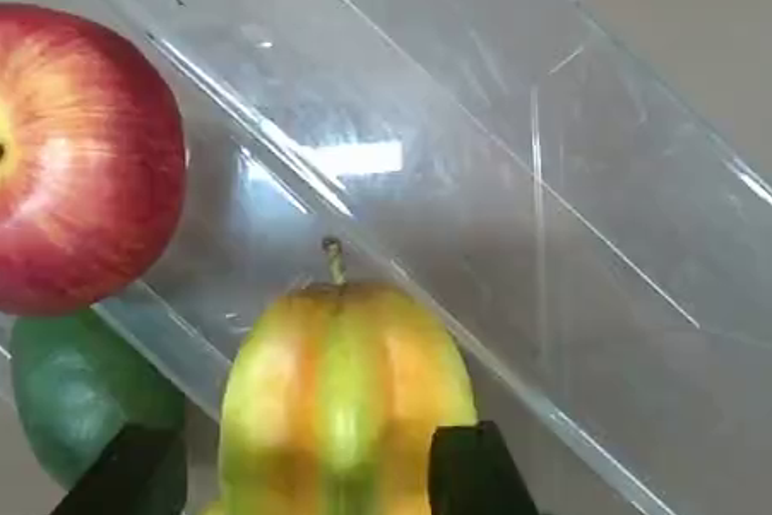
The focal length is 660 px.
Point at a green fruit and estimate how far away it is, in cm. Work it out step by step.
Position in the image: (84, 382)
Endpoints: (19, 417), (135, 351)
Apparent size = √((135 − 19)² + (417 − 351)²) = 133 px
Real size ≈ 4.6 cm
Depth = focal length × real size / apparent size = 660 × 4.6 / 133 = 22.8 cm
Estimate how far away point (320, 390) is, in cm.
15.8
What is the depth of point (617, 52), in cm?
29.6
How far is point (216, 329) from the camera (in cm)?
30.9
